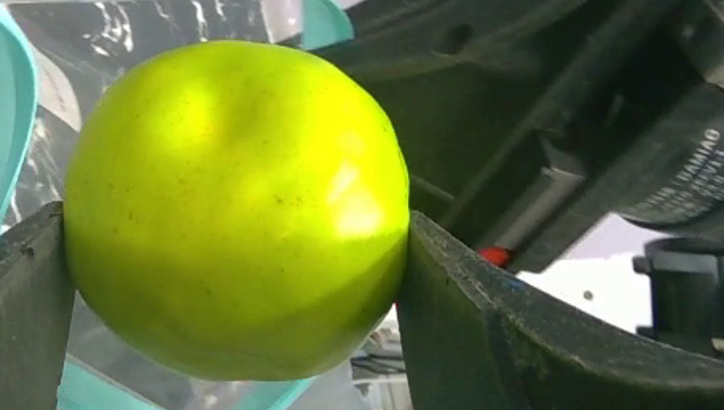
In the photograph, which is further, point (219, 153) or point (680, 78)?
point (680, 78)

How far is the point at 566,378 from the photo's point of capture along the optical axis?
0.252 ft

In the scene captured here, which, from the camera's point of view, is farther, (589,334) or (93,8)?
(93,8)

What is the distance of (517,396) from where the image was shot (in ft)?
0.295

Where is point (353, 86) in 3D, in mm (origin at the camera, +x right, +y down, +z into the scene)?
(-2, -23, 133)

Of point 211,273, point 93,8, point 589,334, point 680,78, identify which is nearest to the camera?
point 589,334

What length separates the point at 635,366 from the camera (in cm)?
7.4

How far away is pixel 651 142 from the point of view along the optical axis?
0.510 feet

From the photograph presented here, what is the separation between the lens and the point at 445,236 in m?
0.129

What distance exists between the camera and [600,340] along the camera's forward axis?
8.6cm

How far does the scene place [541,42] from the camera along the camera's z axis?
155 millimetres

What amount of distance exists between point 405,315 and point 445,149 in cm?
5.0

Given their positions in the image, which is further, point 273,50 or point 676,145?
point 676,145

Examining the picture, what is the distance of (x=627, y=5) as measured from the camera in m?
0.142

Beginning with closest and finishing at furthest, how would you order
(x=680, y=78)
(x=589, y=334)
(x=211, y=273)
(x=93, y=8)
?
(x=589, y=334) → (x=211, y=273) → (x=680, y=78) → (x=93, y=8)

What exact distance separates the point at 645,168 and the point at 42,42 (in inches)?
15.18

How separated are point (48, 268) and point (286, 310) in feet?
0.143

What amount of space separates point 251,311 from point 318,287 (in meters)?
0.012

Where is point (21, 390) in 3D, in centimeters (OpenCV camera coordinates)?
(-5.5, 3.0, 10.6)

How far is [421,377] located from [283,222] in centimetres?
4.1

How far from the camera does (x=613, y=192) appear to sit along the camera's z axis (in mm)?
166

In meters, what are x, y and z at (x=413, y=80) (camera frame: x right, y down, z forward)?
(0.012, -0.030, 0.165)

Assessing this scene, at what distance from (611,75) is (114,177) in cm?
10.7
